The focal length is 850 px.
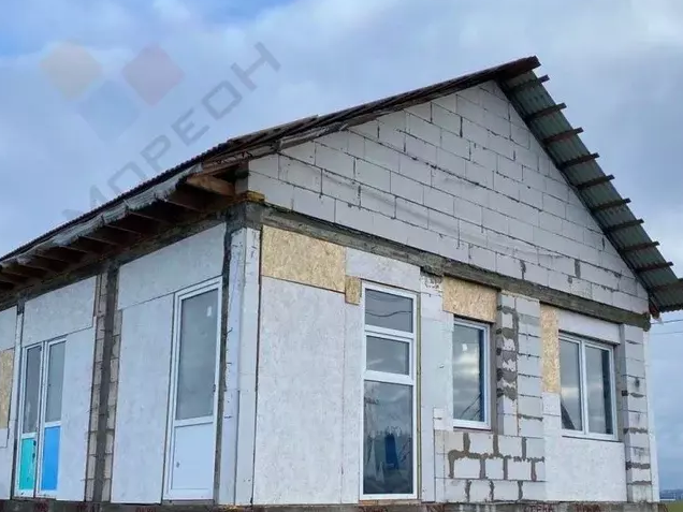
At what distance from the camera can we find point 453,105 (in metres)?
11.4

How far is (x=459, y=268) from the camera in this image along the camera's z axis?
34.7ft

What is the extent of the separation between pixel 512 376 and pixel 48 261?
6.25 meters

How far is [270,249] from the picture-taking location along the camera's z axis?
862cm

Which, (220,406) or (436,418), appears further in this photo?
(436,418)

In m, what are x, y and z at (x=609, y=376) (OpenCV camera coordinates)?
(4.12, 1.84, 12.82)

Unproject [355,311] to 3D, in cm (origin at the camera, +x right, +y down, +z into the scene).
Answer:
(16, 61, 925)

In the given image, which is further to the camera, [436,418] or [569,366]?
[569,366]

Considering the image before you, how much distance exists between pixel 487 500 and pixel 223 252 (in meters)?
4.45

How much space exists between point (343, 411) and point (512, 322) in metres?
3.31

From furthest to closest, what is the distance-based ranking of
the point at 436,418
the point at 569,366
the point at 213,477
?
the point at 569,366
the point at 436,418
the point at 213,477

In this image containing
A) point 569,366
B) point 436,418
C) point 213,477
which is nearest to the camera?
point 213,477

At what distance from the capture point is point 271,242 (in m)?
8.65

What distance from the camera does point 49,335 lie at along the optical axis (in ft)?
38.2

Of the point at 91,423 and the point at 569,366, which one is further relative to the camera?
the point at 569,366

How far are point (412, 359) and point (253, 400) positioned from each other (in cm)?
230

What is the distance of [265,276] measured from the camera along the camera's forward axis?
8525 millimetres

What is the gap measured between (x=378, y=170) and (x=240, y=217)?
220 cm

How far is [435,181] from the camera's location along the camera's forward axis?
35.3 feet

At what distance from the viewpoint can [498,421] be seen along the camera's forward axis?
1054cm

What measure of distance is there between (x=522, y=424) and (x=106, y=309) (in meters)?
5.44

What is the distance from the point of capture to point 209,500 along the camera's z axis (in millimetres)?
8078

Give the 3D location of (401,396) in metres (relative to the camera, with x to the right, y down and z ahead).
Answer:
(0.67, 1.59, 9.50)
